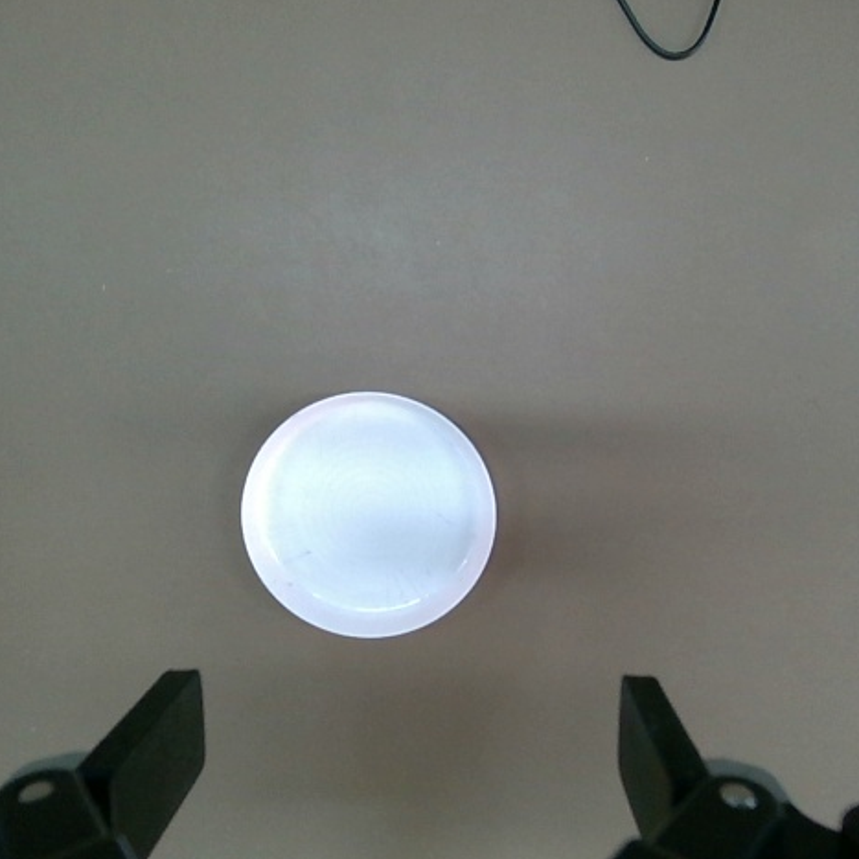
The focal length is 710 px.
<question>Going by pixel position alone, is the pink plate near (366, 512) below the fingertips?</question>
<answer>No.</answer>
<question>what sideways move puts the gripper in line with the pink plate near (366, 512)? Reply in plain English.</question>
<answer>To line the gripper up with the pink plate near (366, 512), it needs to move 0.058 metres left.</answer>
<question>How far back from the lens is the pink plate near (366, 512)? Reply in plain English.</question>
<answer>The depth of the pink plate near (366, 512) is 0.531 metres.</answer>
